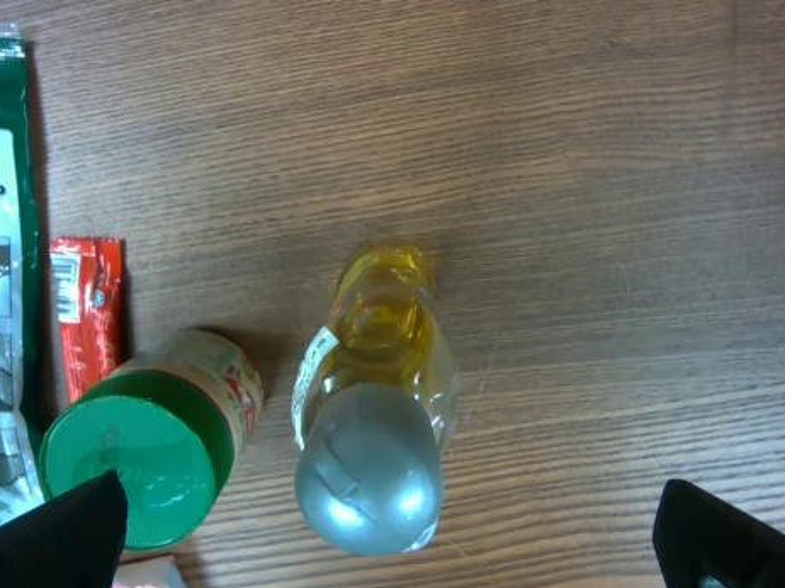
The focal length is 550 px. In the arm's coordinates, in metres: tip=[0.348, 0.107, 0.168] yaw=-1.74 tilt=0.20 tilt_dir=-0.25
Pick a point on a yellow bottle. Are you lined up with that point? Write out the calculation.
Yellow bottle: pixel (381, 367)
Spot straight below the gripper: (388, 464)
Offset right in the image ≈ -0.001 m
Offset up in the image ≈ 0.008 m
Image right, in the arm's axes = (cos(yaw), sin(yaw)) = (cos(-1.74), sin(-1.74)) = (-0.168, -0.986)
Image up, in the arm's axes = (-sin(yaw), cos(yaw)) = (0.986, -0.168)
Move = offset right * image right + offset up * image up = -0.001 * (-0.168, -0.986) + 0.008 * (0.986, -0.168) = (0.008, 0.000) m
Goal = tip + move = (0.348, 0.107) + (0.008, 0.000) = (0.356, 0.107) m
Length of the move = sqrt(0.008^2 + 0.000^2) = 0.008 m
Lined up (within 0.02 m)? 0.008 < 0.02, so yes
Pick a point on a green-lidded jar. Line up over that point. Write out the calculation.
Green-lidded jar: pixel (143, 459)
Spot straight below the gripper: (388, 464)
Offset right in the image ≈ -0.090 m
Offset up in the image ≈ -0.046 m
Image right, in the arm's axes = (cos(yaw), sin(yaw)) = (cos(-1.74), sin(-1.74)) = (-0.168, -0.986)
Image up, in the arm's axes = (-sin(yaw), cos(yaw)) = (0.986, -0.168)
Move = offset right * image right + offset up * image up = -0.090 * (-0.168, -0.986) + (-0.046) * (0.986, -0.168) = (-0.030, 0.096) m
Goal = tip + move = (0.348, 0.107) + (-0.030, 0.096) = (0.318, 0.203) m
Length of the move = sqrt((-0.030)^2 + 0.096^2) = 0.101 m
Lined up already (within 0.02 m)? 0.101 >= 0.02, so no
